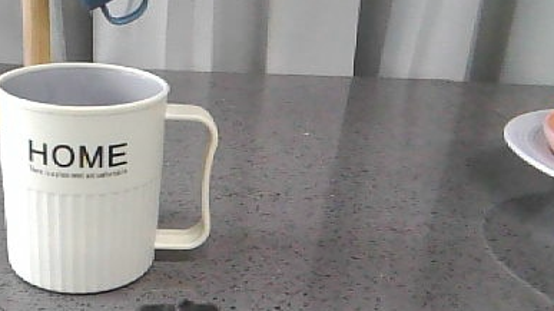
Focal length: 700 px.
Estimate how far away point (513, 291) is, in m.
0.364
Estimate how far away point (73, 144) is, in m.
0.305
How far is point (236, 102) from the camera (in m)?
0.645
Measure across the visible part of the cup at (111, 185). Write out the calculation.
Real size ≈ 11.7 cm
Opposite edges: (102, 65), (119, 285)
Apparent size = √((119 − 102)² + (285 − 65)²) = 221 px
